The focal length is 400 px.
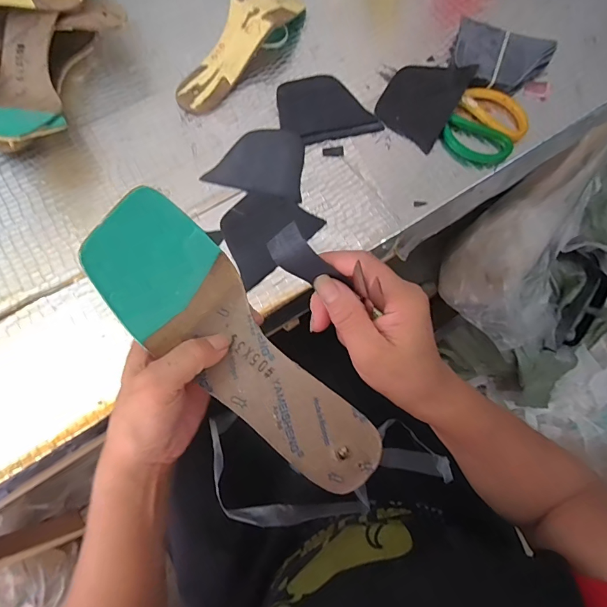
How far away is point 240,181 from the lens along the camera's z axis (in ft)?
1.54

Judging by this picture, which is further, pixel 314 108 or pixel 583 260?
pixel 583 260

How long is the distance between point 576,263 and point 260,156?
0.88 m

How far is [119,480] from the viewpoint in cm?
25.9

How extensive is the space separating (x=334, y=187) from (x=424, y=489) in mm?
372

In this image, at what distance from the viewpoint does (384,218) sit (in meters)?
0.46

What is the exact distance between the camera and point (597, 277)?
1047 mm

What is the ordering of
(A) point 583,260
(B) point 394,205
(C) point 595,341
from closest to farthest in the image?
(B) point 394,205, (A) point 583,260, (C) point 595,341

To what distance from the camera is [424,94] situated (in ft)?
1.66

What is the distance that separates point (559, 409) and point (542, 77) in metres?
0.90

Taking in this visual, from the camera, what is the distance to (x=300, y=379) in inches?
10.71

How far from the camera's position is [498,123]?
1.635ft

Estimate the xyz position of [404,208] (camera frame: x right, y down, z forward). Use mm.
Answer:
(114, -107, 467)

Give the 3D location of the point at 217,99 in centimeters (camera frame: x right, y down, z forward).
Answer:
(-10.8, -25.1, 50.7)

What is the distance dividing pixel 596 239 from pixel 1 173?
105.5 centimetres

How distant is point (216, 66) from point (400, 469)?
0.55 metres

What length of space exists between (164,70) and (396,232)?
37.2 cm

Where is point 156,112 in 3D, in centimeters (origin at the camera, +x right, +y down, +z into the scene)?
(-18.2, -23.4, 50.0)

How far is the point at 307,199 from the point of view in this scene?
0.47 meters

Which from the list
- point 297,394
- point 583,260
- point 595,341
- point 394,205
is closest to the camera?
point 297,394

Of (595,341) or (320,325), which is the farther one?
(595,341)

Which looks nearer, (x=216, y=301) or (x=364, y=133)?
(x=216, y=301)

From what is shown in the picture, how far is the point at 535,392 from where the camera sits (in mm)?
1014
